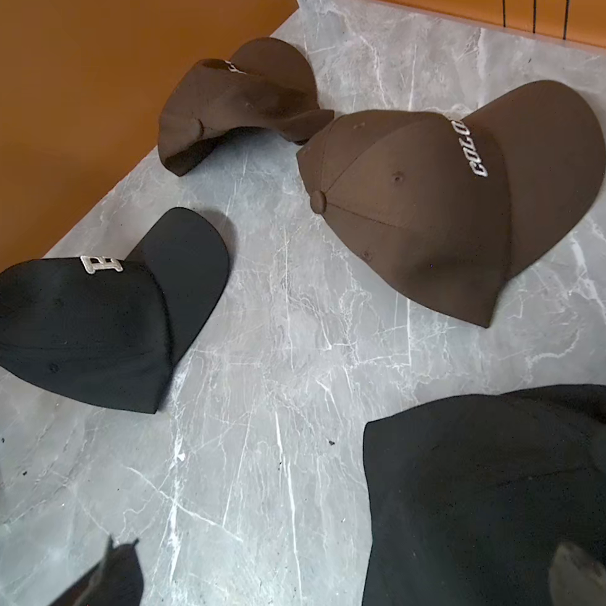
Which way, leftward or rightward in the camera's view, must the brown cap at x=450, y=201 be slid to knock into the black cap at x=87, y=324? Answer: leftward
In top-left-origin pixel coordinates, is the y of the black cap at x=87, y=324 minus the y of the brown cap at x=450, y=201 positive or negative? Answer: positive
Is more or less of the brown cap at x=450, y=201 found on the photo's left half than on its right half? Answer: less
